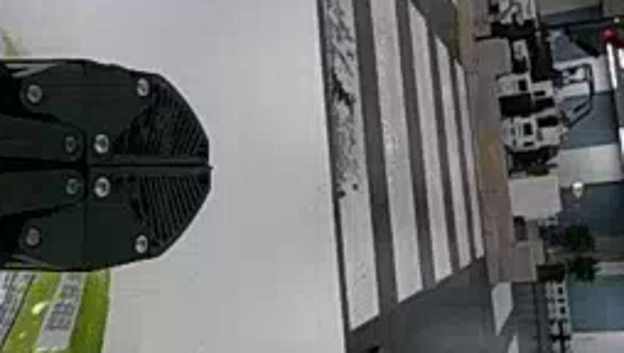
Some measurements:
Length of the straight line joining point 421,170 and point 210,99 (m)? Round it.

3.6 m

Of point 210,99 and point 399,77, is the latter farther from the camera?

yes

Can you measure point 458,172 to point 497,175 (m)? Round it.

2.0 m

